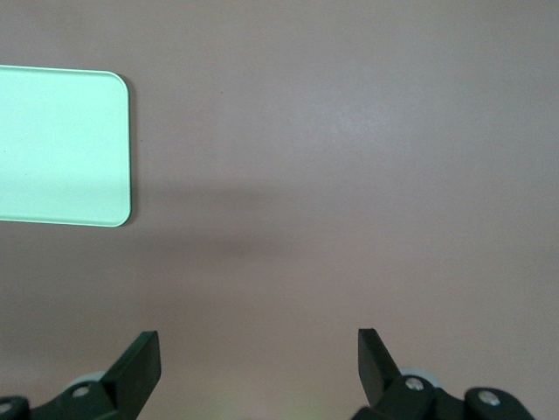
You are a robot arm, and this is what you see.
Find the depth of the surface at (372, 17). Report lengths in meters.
The surface at (372, 17) sits about 0.538 meters away.

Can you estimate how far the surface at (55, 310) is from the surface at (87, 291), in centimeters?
approx 7.9 centimeters

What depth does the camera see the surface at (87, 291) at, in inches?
25.3 inches from the camera.

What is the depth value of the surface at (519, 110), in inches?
Depth: 22.0 inches.

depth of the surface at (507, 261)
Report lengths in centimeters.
I'd estimate 60.8 centimeters.

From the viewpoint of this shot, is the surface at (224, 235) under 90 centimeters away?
Yes.

